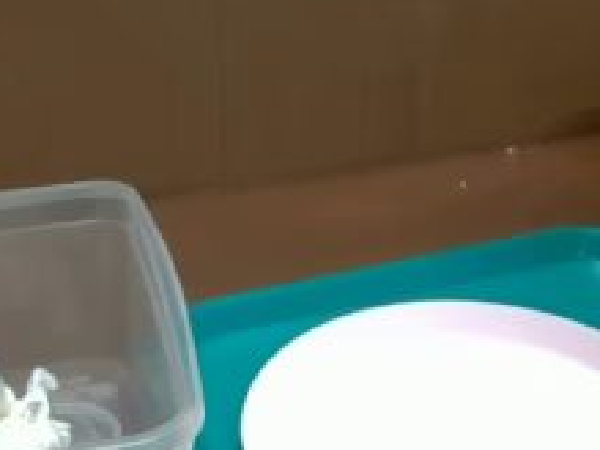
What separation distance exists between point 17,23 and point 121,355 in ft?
0.824

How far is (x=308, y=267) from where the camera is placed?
525 mm

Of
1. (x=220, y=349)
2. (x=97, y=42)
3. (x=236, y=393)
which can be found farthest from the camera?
(x=97, y=42)

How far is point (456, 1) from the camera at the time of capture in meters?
0.637

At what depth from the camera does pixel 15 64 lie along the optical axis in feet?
1.811

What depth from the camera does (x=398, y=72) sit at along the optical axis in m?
0.644

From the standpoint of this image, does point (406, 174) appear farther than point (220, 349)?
Yes

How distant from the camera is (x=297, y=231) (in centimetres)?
56.8

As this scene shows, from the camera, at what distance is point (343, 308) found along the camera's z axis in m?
0.472

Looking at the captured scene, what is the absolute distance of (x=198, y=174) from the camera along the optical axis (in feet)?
2.042

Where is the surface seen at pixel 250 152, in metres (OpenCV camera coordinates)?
(-0.036, -0.050, 0.629)

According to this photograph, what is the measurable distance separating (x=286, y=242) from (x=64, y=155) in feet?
0.526

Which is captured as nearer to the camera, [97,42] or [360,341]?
[360,341]

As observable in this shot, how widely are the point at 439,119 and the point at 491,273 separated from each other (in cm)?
19.7

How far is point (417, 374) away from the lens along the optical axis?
1.339 ft

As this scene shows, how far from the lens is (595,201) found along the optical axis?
1.986ft

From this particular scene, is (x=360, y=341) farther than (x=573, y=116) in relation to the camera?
No

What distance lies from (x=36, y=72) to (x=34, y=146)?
0.048m

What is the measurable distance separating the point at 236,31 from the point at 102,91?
9.6cm

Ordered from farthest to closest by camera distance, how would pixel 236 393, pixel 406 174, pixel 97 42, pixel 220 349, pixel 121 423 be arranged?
1. pixel 406 174
2. pixel 97 42
3. pixel 220 349
4. pixel 236 393
5. pixel 121 423

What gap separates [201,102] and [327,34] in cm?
9.7

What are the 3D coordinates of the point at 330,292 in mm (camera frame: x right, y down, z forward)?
(15, 36, 472)

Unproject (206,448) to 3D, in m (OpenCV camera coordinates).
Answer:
(-0.040, 0.095, 0.370)
